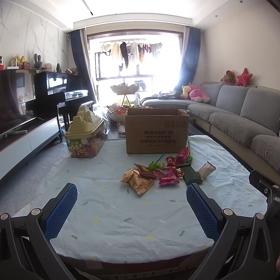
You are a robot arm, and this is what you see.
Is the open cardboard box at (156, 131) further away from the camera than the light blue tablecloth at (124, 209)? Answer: Yes.
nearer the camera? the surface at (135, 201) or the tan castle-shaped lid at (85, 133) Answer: surface at (135, 201)
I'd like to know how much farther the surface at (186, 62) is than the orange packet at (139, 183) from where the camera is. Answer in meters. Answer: 2.231
